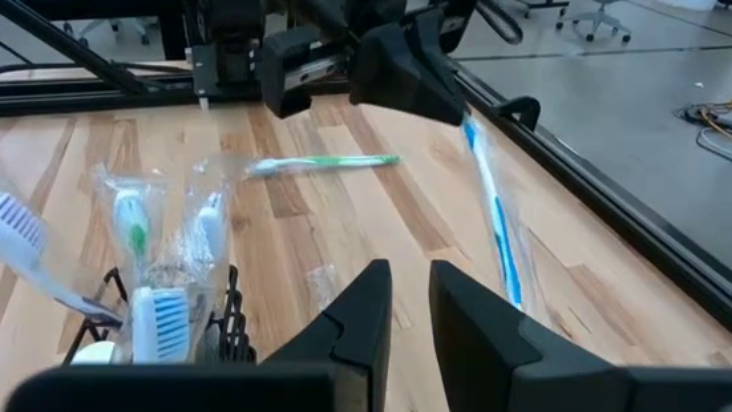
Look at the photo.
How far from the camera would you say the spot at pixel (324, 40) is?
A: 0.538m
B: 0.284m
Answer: B
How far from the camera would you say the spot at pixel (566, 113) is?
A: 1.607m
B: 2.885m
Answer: B
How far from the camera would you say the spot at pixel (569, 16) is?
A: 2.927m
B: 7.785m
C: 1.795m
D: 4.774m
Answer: D
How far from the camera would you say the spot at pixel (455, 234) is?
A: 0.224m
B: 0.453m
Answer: B
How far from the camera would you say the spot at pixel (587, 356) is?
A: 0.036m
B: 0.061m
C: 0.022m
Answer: B
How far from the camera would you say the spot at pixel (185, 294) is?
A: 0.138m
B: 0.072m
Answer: A
